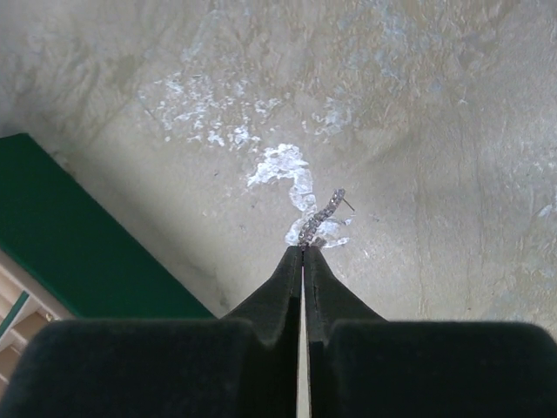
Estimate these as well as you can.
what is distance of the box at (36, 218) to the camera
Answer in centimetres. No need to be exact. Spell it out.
twenty-one centimetres
